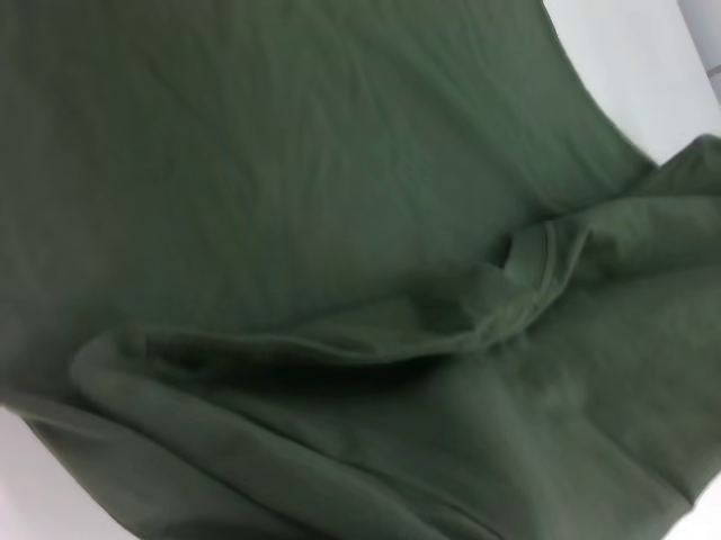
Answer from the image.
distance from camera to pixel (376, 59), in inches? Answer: 17
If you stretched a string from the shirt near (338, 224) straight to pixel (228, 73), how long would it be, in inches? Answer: 4
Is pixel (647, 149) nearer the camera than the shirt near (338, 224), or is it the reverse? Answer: shirt near (338, 224)
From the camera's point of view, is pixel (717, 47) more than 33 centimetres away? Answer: Yes.
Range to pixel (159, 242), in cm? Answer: 30
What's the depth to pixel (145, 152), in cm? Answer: 31
